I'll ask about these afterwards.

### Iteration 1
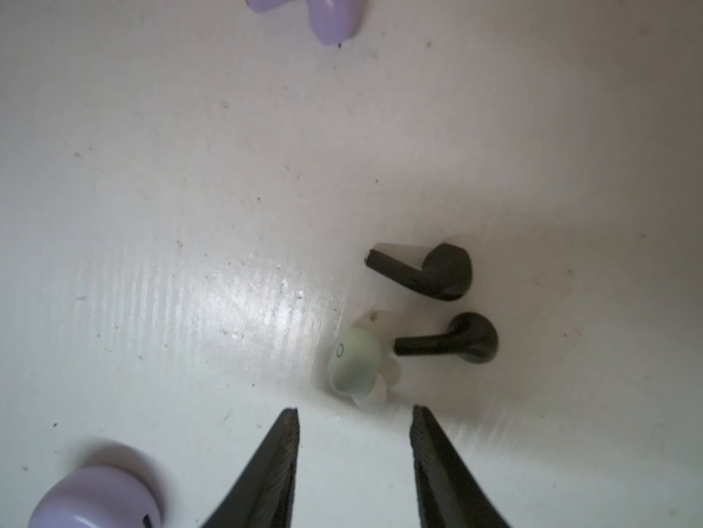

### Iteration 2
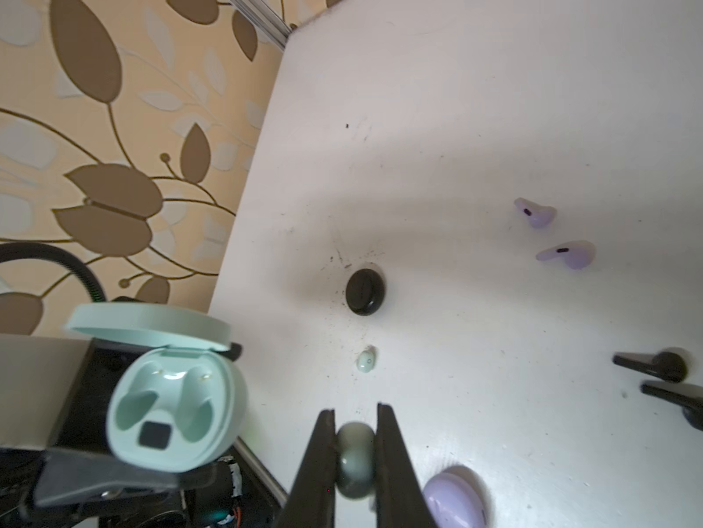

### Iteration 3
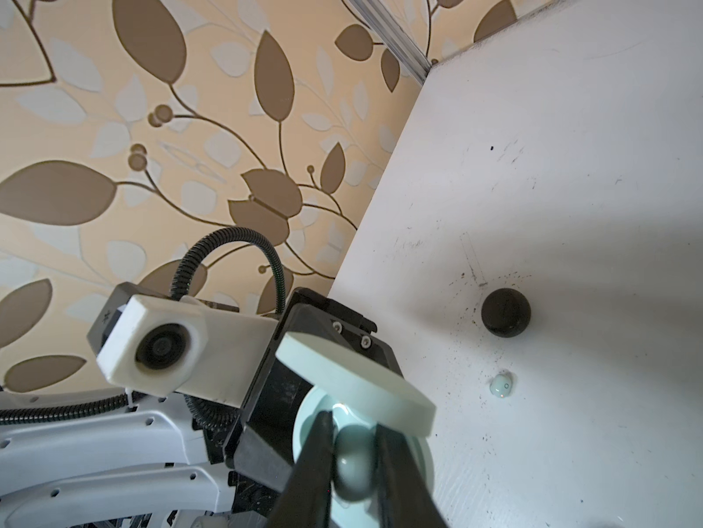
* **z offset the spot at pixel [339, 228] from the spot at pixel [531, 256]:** 39.2 cm
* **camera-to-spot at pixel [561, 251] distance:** 30.3 cm
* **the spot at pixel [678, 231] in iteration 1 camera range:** 8.7 cm
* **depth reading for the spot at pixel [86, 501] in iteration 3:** 27.7 cm
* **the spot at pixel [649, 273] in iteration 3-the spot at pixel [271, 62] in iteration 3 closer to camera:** the spot at pixel [649, 273] in iteration 3
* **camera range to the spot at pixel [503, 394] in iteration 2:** 23.4 cm
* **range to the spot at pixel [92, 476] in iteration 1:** 12.2 cm
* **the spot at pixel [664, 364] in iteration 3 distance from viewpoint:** 21.6 cm
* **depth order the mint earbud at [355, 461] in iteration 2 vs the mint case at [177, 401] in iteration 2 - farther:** the mint case
